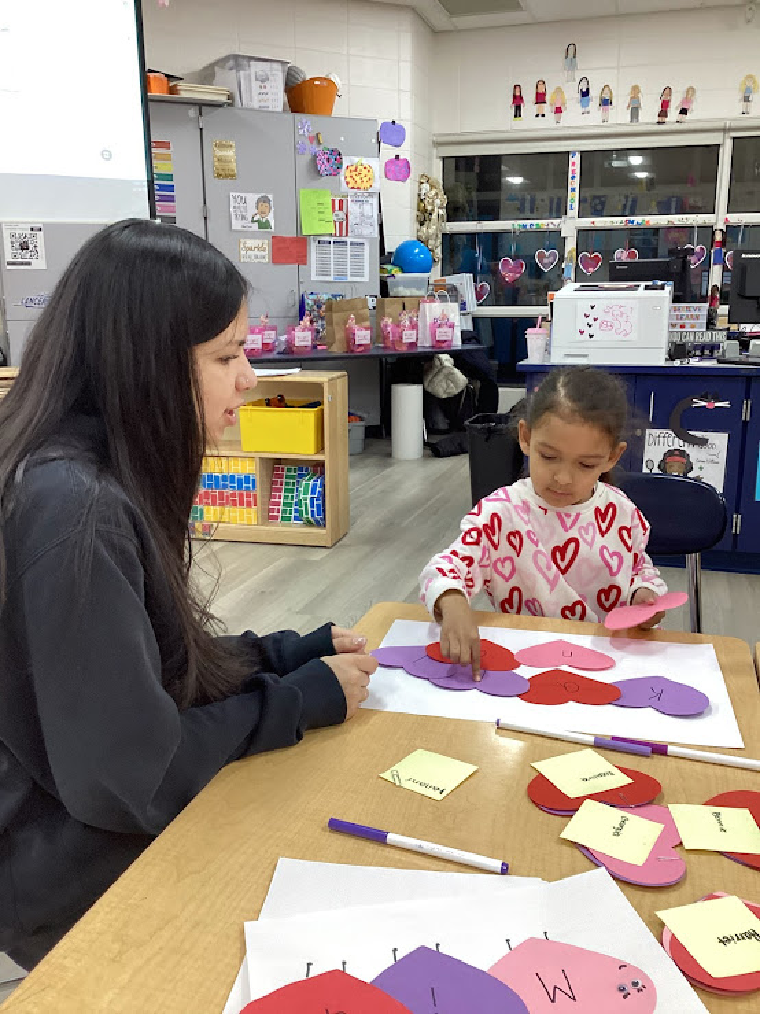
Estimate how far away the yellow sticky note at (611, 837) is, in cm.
72.9
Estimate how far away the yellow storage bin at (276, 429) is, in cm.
365.0
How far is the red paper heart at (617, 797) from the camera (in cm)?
78.1
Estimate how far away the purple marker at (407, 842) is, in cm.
70.8
